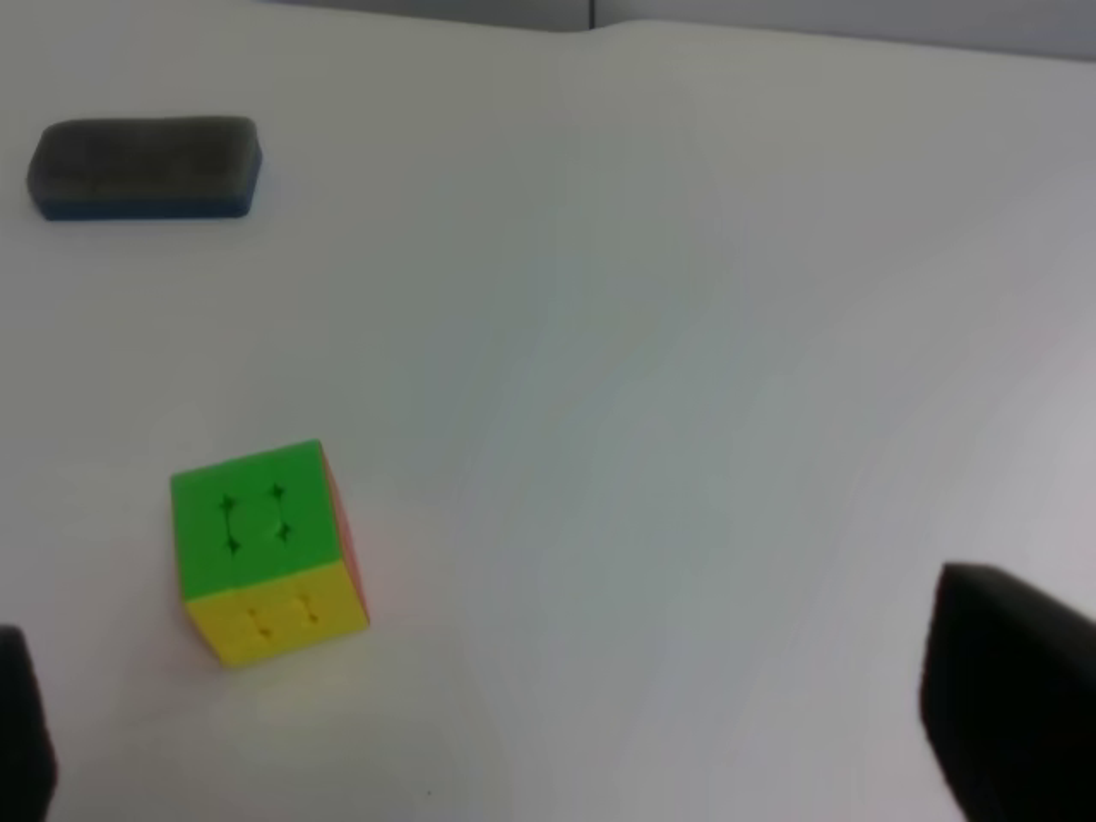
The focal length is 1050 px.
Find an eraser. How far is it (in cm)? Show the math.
Location: (144, 166)
Opposite edges: (27, 171), (259, 166)
Apparent size = √((259 − 27)² + (171 − 166)²) = 232 px
Real size ≈ 11.6 cm
Depth = focal length × real size / apparent size = 1050 × 11.6 / 232 = 52.5 cm
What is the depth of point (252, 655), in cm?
38.1
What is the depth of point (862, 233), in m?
0.521
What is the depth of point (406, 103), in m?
0.591
